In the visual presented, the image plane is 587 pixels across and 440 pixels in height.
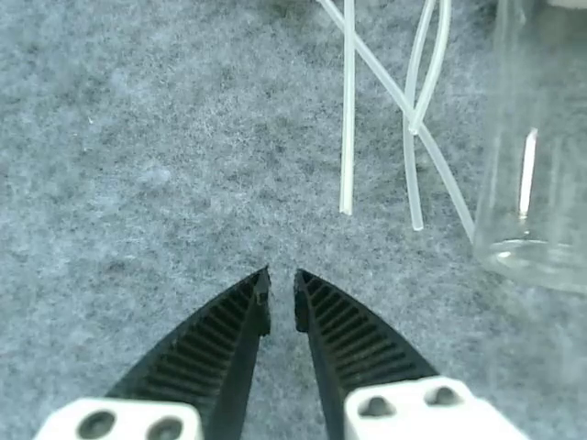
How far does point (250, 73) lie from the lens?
13.7 cm

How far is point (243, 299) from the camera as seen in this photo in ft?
0.38

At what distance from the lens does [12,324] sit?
0.14 meters

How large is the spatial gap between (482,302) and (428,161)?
0.151 ft

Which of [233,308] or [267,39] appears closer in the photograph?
[233,308]

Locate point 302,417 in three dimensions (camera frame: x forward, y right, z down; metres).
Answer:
(0.130, 0.003, 0.062)

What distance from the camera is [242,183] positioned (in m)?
0.14

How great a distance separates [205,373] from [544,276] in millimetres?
103

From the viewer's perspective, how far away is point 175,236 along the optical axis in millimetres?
136

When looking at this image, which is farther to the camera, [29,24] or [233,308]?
[29,24]

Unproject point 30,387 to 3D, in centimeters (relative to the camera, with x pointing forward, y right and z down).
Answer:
(13.8, -8.7, 5.6)

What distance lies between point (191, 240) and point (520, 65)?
0.12m

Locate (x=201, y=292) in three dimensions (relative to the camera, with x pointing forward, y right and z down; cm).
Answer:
(13.5, -3.0, 2.4)

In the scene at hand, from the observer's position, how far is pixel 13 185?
142 mm

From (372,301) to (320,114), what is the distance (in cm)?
6.2

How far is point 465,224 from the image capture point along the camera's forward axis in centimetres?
12.9

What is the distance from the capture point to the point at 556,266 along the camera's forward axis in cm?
12.5

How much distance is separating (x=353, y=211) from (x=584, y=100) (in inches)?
3.08

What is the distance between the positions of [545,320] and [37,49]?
0.620 ft

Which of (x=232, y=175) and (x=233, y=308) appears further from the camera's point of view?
(x=232, y=175)

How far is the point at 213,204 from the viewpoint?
13.6 cm
